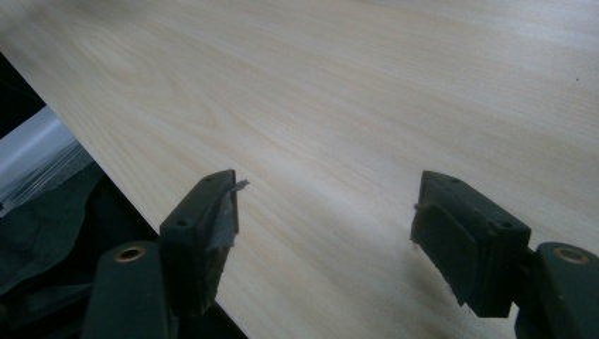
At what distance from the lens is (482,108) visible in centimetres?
14.0

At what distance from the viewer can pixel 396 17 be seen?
0.18 metres

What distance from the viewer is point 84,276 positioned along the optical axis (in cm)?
30.0

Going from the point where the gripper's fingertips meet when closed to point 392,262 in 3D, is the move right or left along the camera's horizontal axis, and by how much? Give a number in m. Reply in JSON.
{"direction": "right", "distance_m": 0.027}

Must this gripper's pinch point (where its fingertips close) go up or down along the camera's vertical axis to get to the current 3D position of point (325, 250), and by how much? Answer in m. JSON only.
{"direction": "down", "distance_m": 0.027}

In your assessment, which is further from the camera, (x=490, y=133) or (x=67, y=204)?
(x=67, y=204)

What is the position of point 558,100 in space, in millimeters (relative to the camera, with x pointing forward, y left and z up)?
(132, -112, 30)

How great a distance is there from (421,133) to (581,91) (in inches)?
2.67

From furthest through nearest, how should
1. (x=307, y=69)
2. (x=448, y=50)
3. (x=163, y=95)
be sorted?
(x=163, y=95) → (x=307, y=69) → (x=448, y=50)

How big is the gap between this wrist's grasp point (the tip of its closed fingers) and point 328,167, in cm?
3.5

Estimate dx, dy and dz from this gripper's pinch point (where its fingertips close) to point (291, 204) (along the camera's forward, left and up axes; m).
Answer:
(0.029, 0.012, -0.010)

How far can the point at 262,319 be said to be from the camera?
0.12 metres

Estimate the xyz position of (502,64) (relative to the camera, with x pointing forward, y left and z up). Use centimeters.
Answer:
(14.9, -9.9, 5.1)

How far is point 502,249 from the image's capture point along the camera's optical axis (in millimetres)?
61

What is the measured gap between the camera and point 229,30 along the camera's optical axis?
22.6cm

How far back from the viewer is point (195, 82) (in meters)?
0.21

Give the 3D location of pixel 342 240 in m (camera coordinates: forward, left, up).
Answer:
(0.127, -0.018, -0.030)

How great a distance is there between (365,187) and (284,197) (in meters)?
0.04

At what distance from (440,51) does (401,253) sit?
11.1cm

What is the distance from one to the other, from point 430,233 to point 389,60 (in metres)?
0.12

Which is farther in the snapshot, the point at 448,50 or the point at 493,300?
the point at 448,50

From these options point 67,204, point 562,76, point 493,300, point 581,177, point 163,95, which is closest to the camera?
point 493,300

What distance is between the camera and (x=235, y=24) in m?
0.23

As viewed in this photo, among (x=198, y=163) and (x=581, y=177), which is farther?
(x=198, y=163)

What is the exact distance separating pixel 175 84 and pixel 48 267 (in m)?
0.24

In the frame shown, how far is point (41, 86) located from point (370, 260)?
30.3 centimetres

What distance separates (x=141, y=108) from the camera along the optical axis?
209 mm
